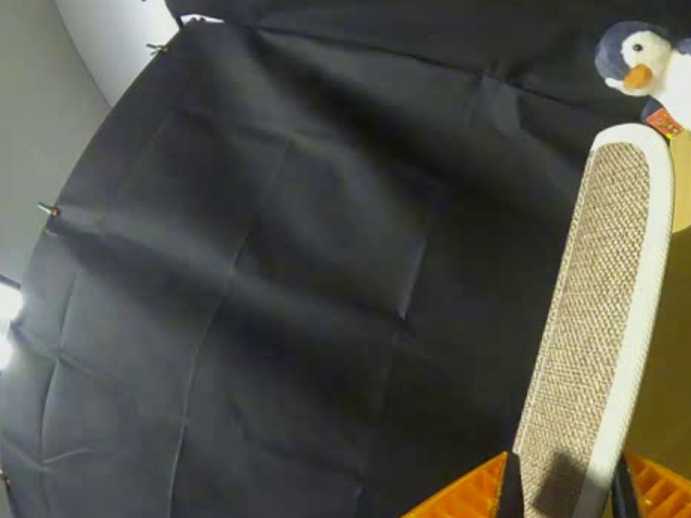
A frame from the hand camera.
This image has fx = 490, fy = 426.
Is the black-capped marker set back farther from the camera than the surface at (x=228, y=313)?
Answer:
Not in view
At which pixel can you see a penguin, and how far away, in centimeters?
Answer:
(x=690, y=85), 42 centimetres
